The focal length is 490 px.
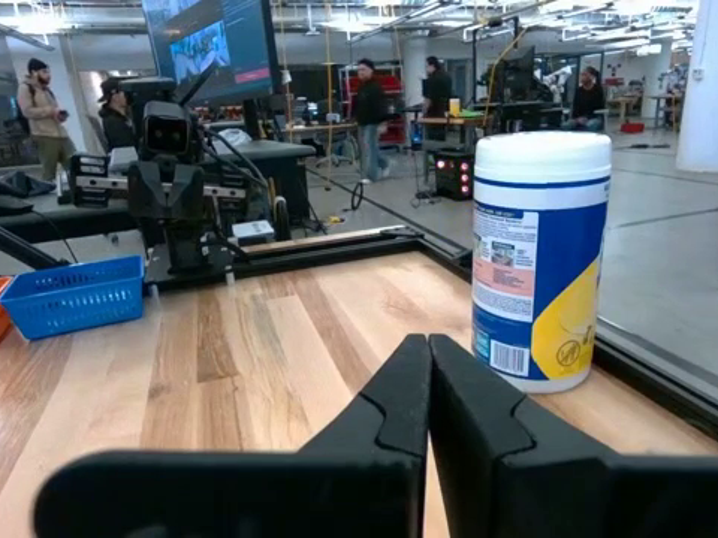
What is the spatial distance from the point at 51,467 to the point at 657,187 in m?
5.694

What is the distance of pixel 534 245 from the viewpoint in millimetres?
364

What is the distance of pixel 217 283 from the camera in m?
0.718

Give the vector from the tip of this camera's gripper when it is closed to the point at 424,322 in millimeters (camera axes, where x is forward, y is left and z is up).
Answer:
(449, -60, -42)

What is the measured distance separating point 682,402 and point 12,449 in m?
0.526

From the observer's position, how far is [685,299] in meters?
2.452

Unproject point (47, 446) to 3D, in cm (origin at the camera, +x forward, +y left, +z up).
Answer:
(39.2, 24.5, -14.0)

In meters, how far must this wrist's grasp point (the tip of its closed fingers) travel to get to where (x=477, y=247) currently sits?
0.317

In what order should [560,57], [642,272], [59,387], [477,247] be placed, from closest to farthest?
[477,247], [59,387], [642,272], [560,57]

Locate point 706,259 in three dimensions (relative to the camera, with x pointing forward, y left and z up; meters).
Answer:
(2.962, -2.198, 0.061)

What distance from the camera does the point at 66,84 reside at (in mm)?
5146

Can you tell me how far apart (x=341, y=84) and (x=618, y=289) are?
3.832 meters

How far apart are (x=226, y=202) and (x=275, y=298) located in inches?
5.47

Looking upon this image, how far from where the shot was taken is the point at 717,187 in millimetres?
4697

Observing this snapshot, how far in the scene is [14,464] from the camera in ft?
1.232

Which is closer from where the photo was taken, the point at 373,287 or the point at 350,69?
the point at 373,287

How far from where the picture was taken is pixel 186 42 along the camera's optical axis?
1224 mm

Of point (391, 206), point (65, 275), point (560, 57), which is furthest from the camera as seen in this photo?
point (560, 57)

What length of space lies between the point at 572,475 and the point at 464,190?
5.082 m

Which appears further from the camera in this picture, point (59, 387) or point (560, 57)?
point (560, 57)

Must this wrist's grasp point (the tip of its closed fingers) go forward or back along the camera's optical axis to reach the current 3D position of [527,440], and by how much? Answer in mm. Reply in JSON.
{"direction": "back", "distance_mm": 48}

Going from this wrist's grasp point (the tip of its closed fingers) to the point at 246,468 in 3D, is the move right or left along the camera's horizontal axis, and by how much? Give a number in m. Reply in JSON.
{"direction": "left", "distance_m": 0.024}

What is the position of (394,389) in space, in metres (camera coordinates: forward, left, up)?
(0.077, -0.006, -0.019)

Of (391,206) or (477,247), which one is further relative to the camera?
(391,206)

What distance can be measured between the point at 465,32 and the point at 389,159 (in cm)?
163.4

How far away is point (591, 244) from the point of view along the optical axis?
36.7 cm

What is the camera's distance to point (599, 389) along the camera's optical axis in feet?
1.348
